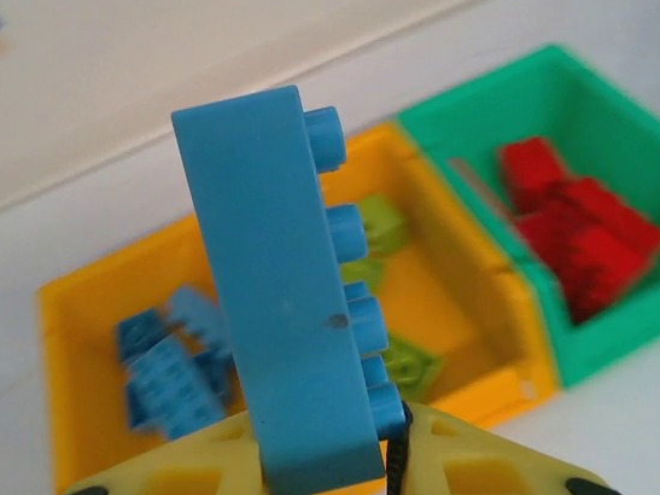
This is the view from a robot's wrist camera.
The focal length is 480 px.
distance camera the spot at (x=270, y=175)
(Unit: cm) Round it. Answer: 7cm
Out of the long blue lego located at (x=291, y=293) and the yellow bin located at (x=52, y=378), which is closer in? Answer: The long blue lego
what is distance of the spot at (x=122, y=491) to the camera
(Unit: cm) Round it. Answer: 6cm
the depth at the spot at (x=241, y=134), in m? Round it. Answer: 0.07m
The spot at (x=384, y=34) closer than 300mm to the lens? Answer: No
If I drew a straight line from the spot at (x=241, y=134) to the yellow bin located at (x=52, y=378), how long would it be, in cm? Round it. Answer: 24cm
